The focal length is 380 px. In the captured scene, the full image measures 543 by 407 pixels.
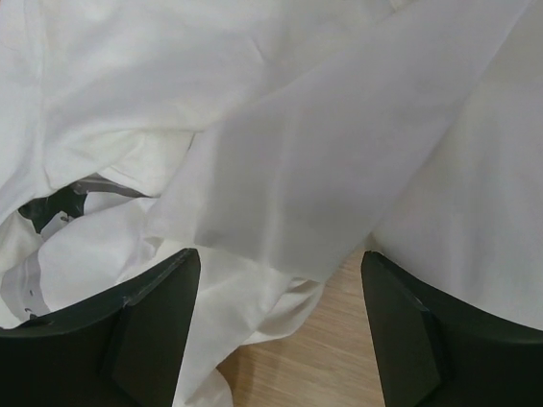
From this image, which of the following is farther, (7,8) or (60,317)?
(7,8)

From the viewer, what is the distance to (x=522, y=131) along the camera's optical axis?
0.485ft

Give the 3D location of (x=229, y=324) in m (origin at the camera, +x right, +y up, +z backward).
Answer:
(-0.019, -0.055, -0.170)

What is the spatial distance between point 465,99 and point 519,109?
0.85 inches

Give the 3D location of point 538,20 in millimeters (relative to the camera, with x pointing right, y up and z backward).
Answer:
(99, 68, -137)

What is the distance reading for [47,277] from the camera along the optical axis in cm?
21.2

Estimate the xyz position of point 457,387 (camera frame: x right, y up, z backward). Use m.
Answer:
(0.034, -0.034, -0.066)

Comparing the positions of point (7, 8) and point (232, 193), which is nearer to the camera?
point (232, 193)

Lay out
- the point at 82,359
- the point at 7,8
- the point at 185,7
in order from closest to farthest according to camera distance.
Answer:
the point at 82,359 → the point at 185,7 → the point at 7,8

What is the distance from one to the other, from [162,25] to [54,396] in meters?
0.176

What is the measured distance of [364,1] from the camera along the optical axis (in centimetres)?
15.5

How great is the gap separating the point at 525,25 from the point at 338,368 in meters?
0.185

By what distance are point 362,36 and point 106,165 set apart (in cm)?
14.7

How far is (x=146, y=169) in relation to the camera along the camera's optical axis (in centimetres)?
21.5

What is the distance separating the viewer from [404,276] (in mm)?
109

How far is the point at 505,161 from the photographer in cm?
15.2

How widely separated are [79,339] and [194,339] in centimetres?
11.1

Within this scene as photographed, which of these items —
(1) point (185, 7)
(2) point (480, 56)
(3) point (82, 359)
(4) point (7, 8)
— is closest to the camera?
(3) point (82, 359)

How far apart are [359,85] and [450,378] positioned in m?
0.116

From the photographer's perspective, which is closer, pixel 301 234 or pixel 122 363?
pixel 122 363

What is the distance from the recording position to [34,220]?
25.5 centimetres

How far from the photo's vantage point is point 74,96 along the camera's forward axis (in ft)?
0.669

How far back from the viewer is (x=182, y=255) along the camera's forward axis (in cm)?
13.4
